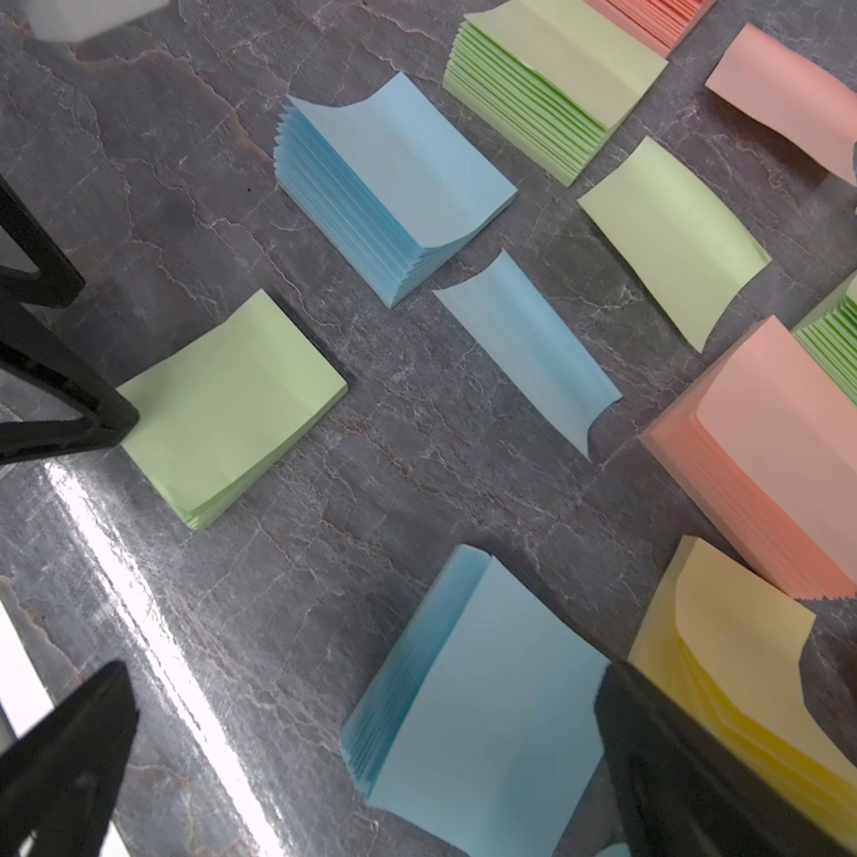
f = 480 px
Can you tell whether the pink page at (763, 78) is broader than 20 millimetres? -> Yes.
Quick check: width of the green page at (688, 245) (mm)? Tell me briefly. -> roughly 50 millimetres
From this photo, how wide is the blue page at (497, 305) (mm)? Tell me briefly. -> Looks like 34 millimetres.
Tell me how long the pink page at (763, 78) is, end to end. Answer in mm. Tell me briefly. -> 77 millimetres end to end.
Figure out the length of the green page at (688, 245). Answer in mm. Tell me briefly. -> Looks like 77 millimetres.
